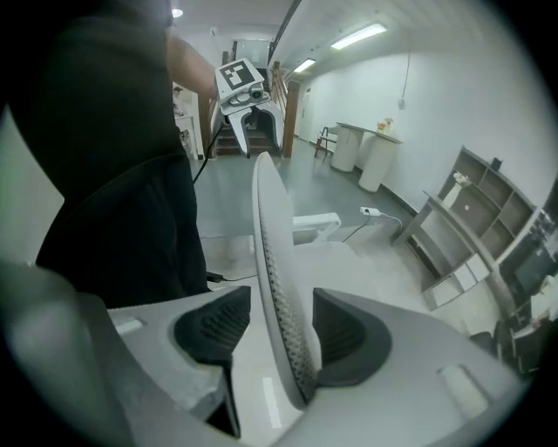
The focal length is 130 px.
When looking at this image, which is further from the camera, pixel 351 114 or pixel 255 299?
pixel 351 114

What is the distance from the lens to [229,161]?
191.8cm

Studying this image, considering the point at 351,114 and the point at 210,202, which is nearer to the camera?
the point at 210,202

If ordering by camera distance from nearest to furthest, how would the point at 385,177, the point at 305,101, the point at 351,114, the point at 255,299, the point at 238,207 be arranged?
the point at 255,299, the point at 238,207, the point at 385,177, the point at 351,114, the point at 305,101

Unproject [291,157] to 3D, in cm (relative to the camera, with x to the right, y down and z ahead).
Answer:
(21.5, -122.7, 229.3)

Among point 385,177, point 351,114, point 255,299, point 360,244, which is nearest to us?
point 255,299

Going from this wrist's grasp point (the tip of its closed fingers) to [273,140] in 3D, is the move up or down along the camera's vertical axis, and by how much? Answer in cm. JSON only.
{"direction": "up", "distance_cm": 22.4}

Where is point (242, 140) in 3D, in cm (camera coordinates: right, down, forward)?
(-7.5, -16.4, 23.2)

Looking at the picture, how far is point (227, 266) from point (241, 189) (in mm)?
768

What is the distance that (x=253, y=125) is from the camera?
278 mm

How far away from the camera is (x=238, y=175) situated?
1.54 metres

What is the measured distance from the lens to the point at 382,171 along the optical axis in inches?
54.19

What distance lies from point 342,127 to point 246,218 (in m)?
2.07

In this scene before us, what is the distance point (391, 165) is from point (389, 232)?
1.05 m

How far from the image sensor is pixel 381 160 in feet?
4.23

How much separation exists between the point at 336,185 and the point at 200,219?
157.7 cm

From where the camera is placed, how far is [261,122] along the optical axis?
266 mm

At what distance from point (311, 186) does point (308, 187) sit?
0.06 metres

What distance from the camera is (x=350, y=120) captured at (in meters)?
2.04

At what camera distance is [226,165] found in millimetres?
1802

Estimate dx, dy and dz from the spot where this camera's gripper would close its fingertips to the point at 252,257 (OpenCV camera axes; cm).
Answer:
(-22.2, 22.7, 94.7)

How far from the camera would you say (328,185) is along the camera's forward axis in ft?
5.13

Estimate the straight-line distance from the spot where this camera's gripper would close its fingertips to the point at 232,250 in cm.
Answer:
93.0

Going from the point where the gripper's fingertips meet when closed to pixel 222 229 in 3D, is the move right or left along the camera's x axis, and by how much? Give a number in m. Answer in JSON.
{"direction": "left", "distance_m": 0.407}

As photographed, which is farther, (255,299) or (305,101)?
(305,101)

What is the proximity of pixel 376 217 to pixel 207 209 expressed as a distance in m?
1.61

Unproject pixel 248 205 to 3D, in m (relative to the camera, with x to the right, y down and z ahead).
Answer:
(-0.274, -0.155, 1.126)
